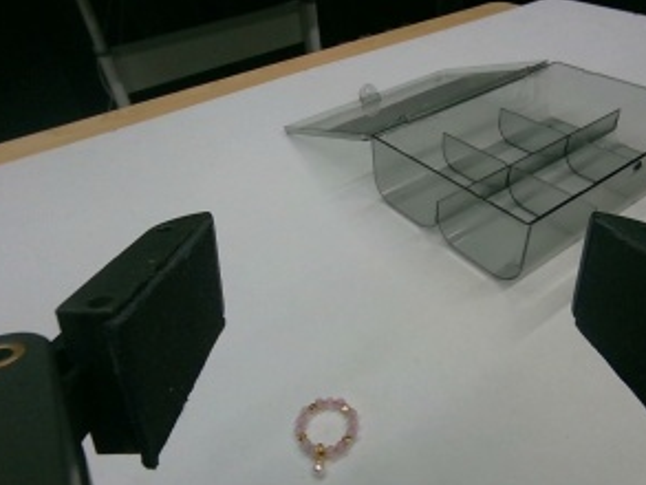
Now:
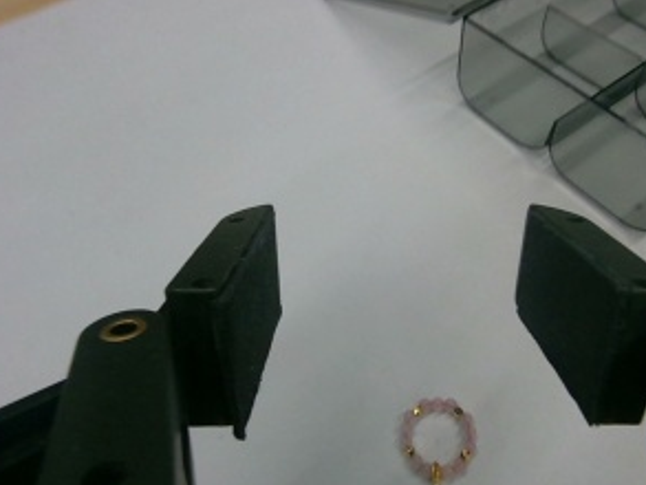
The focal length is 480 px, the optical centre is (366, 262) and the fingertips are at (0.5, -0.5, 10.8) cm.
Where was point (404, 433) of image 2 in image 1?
[299, 423]
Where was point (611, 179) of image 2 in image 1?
[489, 248]
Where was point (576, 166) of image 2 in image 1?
[461, 238]
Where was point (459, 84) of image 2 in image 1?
[378, 187]
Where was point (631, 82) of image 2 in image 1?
[502, 180]
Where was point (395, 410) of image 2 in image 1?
[295, 408]
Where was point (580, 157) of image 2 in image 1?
[465, 233]
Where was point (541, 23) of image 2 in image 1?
[441, 145]
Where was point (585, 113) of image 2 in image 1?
[465, 199]
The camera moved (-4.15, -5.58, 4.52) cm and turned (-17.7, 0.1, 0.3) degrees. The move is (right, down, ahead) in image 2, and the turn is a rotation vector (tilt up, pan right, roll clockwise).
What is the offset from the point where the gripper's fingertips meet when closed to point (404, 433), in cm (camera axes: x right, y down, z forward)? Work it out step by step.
Match in image 1: (299, 423)
Lens distortion: small
Corrected for the turn = (299, 423) rotated by (17.7, -0.1, -0.3) degrees = (302, 269)
Disparity in y = 269 − 433 = -164 px
Pixels from centre = 269 − 262 = 7 px
Depth = (focal length × move down − pixels from centre × move ahead) ÷ disparity = (480 × (-5.58) − 7 × 4.52) ÷ (-164) = (-2678.4 − 31.64) ÷ (-164) = -2710.04 ÷ (-164) = 16.5 cm
Right of the camera = (x − centre x) × depth ÷ focal length = (404 − 366) × 16.5 ÷ 480 = 1.3 cm
Down from the camera = (y − centre y) × depth ÷ focal length = (433 − 262) × 16.5 ÷ 480 = 5.9 cm
From the fingertips = (right, down, depth) − fingertips = (1.3, 5.9, 16.5) − (0.5, -0.5, 10.8) = (0.8, 6.4, 5.7) cm
Would closing now pinch that exact spot? no
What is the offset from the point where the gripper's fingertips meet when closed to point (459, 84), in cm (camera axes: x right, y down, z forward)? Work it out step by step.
Match in image 1: (378, 187)
Lens distortion: small
Corrected for the turn = (378, 187) rotated by (17.7, -0.1, -0.3) degrees = (378, 22)
Disparity in x = 378 − 459 = -81 px
Pixels from centre = 378 − 366 = 12 px
Depth = (focal length × move right − pixels from centre × move ahead) ÷ disparity = (480 × (-4.15) − 12 × 4.52) ÷ (-81) = (-1992 − 54.24) ÷ (-81) = -2046.24 ÷ (-81) = 25.3 cm
Right of the camera = (x − centre x) × depth ÷ focal length = (459 − 366) × 25.3 ÷ 480 = 4.9 cm
Down from the camera = (y − centre y) × depth ÷ focal length = (84 − 262) × 25.3 ÷ 480 = -9.4 cm
From the fingertips = (right, down, depth) − fingertips = (4.9, -9.4, 25.3) − (0.5, -0.5, 10.8) = (4.4, -8.9, 14.5) cm
Would closing now pinch that exact spot? no
